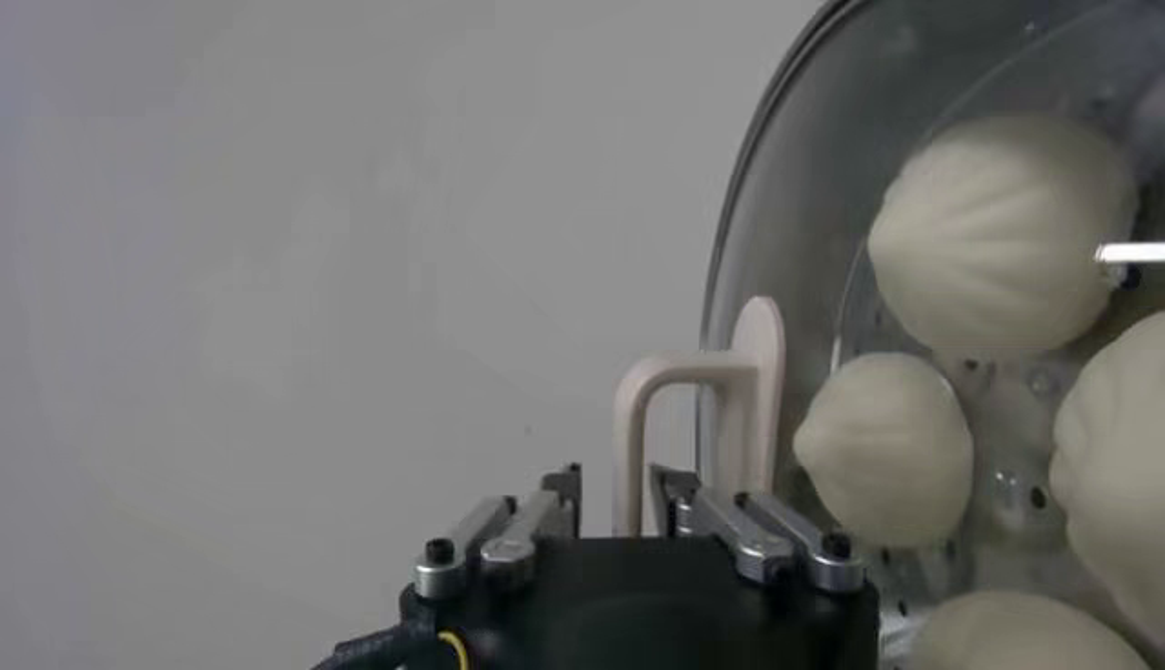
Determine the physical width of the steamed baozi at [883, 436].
64 millimetres
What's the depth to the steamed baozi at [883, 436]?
226 millimetres
